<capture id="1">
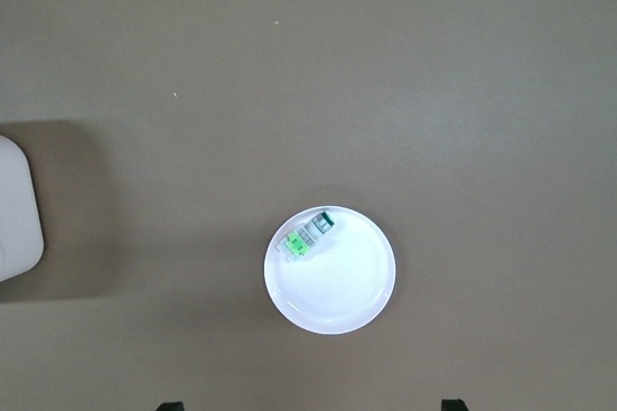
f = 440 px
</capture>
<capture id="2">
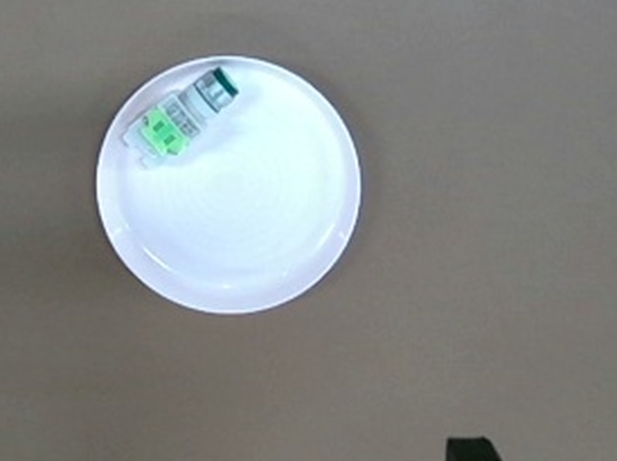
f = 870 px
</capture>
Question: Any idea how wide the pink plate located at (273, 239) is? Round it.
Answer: Around 19 centimetres.

